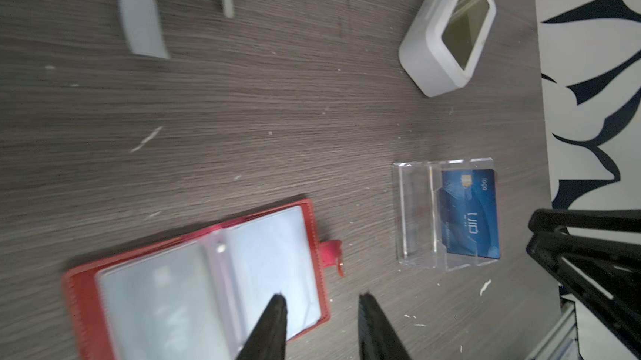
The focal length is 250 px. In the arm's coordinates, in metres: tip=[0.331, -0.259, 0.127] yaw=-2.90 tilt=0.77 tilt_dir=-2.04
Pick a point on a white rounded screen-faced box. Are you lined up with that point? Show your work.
White rounded screen-faced box: pixel (423, 53)
Where the gripper would land if lowered vertically: (242, 260)
Offset right in the image ≈ 0.173 m
Offset up in the image ≈ 0.178 m
Image right, in the arm's axes = (cos(yaw), sin(yaw)) = (cos(-2.90), sin(-2.90)) = (-0.971, -0.239)
Image up, in the arm's axes = (-sin(yaw), cos(yaw)) = (0.239, -0.971)
Move = offset right × image right + offset up × image up = 0.173 × (-0.971, -0.239) + 0.178 × (0.239, -0.971) = (-0.125, -0.214) m
New position = tip + move = (0.331, -0.259) + (-0.125, -0.214) = (0.206, -0.473) m
Length of the move = √((-0.125)² + (-0.214)²) = 0.248 m
Lined up (within 0.02 m)? 0.248 ≥ 0.02, so no
